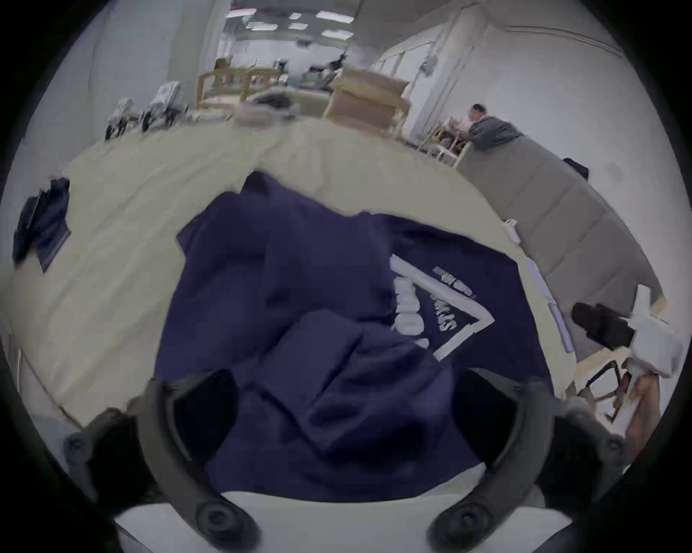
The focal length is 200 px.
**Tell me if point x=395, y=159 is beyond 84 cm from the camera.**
Nope.

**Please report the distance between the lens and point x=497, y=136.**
Approx. 60.3 cm.

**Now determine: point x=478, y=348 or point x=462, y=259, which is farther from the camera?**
Point x=462, y=259.

